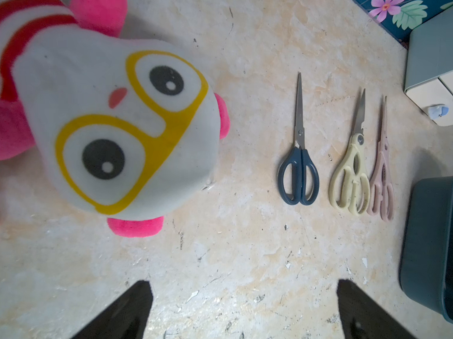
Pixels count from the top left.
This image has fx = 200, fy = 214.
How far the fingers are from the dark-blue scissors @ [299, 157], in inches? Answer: 7.5 inches
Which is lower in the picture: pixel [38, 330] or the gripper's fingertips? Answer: pixel [38, 330]
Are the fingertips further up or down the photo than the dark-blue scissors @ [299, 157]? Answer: down
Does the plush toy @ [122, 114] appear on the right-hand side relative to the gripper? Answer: nope
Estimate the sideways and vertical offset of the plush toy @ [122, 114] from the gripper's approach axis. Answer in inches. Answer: 2.7 inches to the left and 2.7 inches up
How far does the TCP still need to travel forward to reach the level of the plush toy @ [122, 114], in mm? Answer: 47 millimeters
